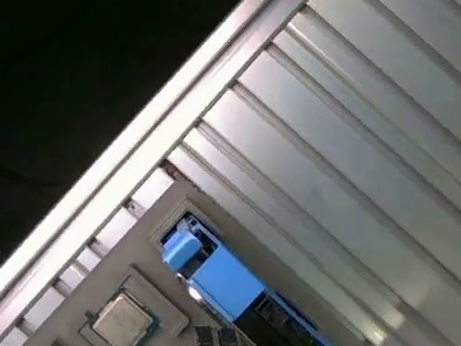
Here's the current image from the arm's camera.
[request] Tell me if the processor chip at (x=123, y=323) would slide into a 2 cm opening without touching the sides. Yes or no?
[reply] No.
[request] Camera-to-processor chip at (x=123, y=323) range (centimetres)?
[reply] Around 34.3 cm.
